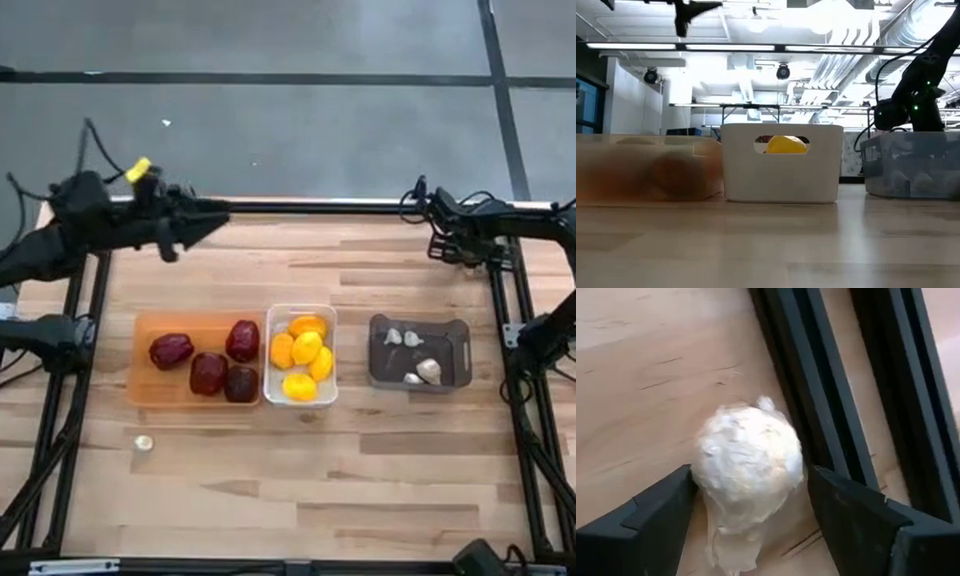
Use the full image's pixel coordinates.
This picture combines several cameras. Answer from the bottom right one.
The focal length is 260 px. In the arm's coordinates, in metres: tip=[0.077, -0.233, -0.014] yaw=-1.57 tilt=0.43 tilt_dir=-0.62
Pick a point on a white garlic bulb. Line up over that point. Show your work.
White garlic bulb: at (747, 466)
Where the gripper would land: (756, 477)
Offset right in the image ≈ -0.010 m
Offset up in the image ≈ 0.007 m
Image right, in the arm's axes = (cos(yaw), sin(yaw)) = (cos(-1.57), sin(-1.57)) = (0.001, -1.000)
Image up, in the arm's axes = (-sin(yaw), cos(yaw)) = (1.000, 0.001)
Move = offset right * image right + offset up * image up = -0.010 * (0.001, -1.000) + 0.007 * (1.000, 0.001) = (0.007, 0.010) m
New position = tip + move = (0.077, -0.233) + (0.007, 0.010) = (0.084, -0.223) m
Length of the move = sqrt(0.007^2 + 0.010^2) = 0.012 m
Lined up to begin with (within 0.02 m)? 0.012 < 0.02, so yes
